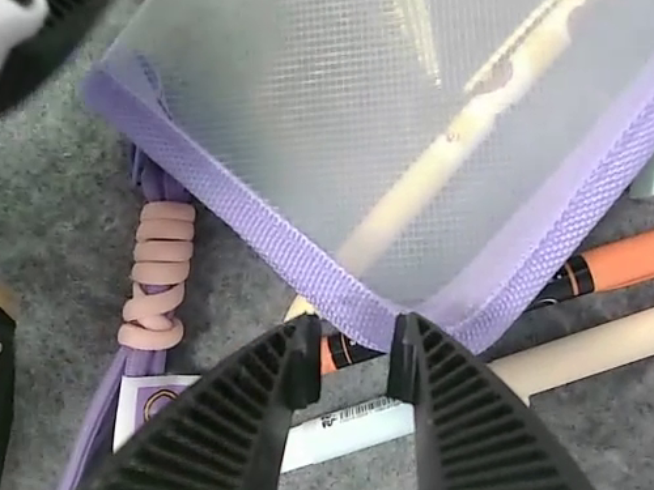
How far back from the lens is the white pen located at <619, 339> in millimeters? Measured from the camera, the white pen located at <619, 339> is 158 millimetres away.
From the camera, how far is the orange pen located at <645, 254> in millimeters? From the lens, the orange pen located at <645, 254> is about 155 millimetres away.
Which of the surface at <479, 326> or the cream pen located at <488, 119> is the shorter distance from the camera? Measured from the camera, the closer of the surface at <479, 326> and the cream pen located at <488, 119> is the surface at <479, 326>.
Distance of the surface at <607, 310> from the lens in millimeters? The distance between the lens and the surface at <607, 310> is 166 millimetres.
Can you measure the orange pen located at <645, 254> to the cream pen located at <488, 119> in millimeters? The vector from the orange pen located at <645, 254> to the cream pen located at <488, 119> has a length of 57 millimetres.
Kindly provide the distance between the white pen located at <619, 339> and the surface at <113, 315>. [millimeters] The 3D distance between the white pen located at <619, 339> and the surface at <113, 315> comes to 146 millimetres.
